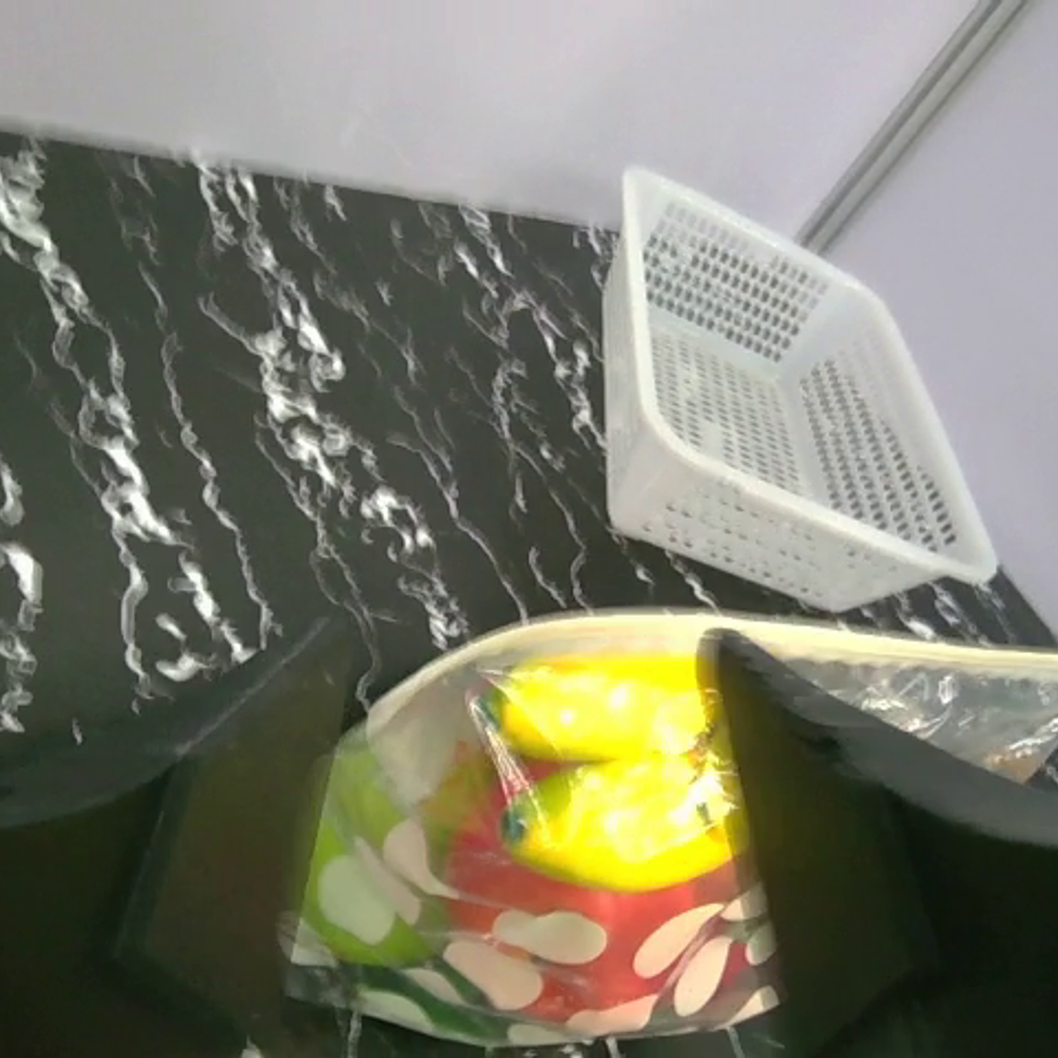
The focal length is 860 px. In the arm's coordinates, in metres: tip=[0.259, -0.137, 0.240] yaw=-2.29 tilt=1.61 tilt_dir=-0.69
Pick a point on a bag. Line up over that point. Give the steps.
Bag: at (532, 871)
Going straight down, the gripper lands at: (239, 996)
Error right in the image ≈ 0.039 m
Error up in the image ≈ -0.005 m (measured in the arm's xy plane; from this camera angle, the point appears above the landing spot)
Image right, in the arm's axes = (cos(yaw), sin(yaw)) = (cos(-2.29), sin(-2.29)) = (-0.659, -0.752)
Image up, in the arm's axes = (-sin(yaw), cos(yaw)) = (0.752, -0.659)
Move = error right × image right + error up × image up = 0.039 × (-0.659, -0.752) + (-0.005) × (0.752, -0.659) = (-0.029, -0.026) m
New position = tip + move = (0.259, -0.137) + (-0.029, -0.026) = (0.230, -0.163) m
Distance to move = √((-0.029)² + (-0.026)²) = 0.039 m
Already lined up (within 0.02 m)? 0.039 ≥ 0.02, so no
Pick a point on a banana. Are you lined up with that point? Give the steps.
Banana: at (640, 825)
Going straight down, the gripper lands at: (239, 996)
Error right in the image ≈ 0.060 m
Error up in the image ≈ 0.003 m
Image right, in the arm's axes = (cos(yaw), sin(yaw)) = (cos(-2.29), sin(-2.29)) = (-0.659, -0.752)
Image up, in the arm's axes = (-sin(yaw), cos(yaw)) = (0.752, -0.659)
Move = error right × image right + error up × image up = 0.060 × (-0.659, -0.752) + 0.003 × (0.752, -0.659) = (-0.037, -0.047) m
New position = tip + move = (0.259, -0.137) + (-0.037, -0.047) = (0.222, -0.184) m
Distance to move = √((-0.037)² + (-0.047)²) = 0.060 m
Lined up (within 0.02 m)? 0.060 ≥ 0.02, so no
